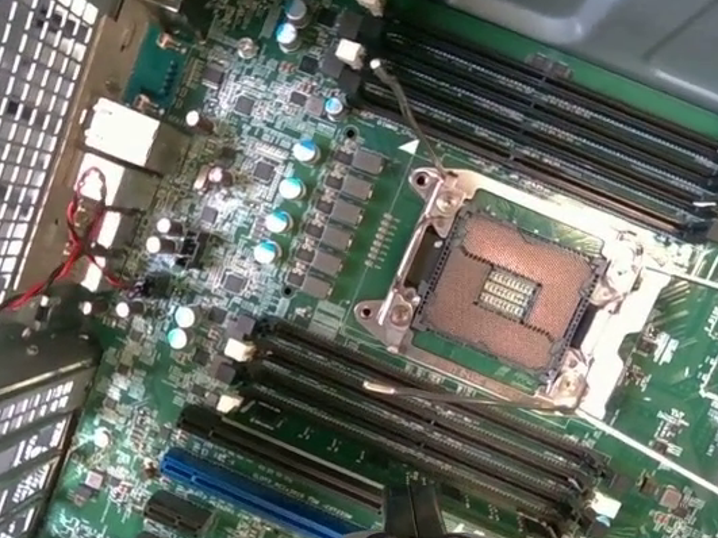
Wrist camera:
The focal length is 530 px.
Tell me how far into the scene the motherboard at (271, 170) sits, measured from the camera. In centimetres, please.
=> about 21.2 centimetres
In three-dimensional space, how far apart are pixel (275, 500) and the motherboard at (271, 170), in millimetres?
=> about 132 millimetres
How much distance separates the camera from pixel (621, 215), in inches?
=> about 7.9 inches
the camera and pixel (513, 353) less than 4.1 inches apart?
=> no
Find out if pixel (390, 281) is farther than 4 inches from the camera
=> yes
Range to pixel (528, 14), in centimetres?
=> about 19.4 centimetres
